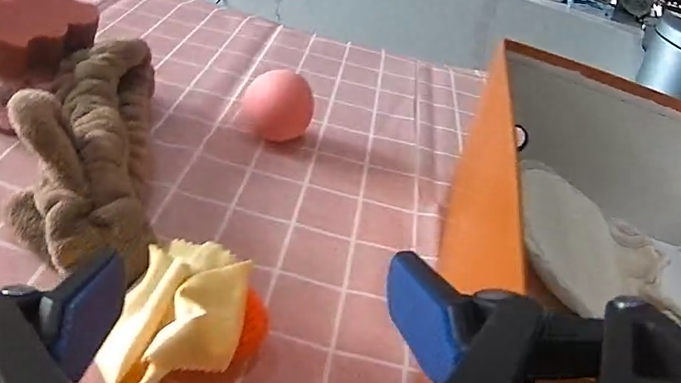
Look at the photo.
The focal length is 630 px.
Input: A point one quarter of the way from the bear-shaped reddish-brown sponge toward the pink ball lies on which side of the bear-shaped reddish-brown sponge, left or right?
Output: Right
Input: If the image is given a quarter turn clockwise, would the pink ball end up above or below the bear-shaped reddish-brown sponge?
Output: Below
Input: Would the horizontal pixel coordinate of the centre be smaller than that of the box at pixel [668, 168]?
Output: Yes
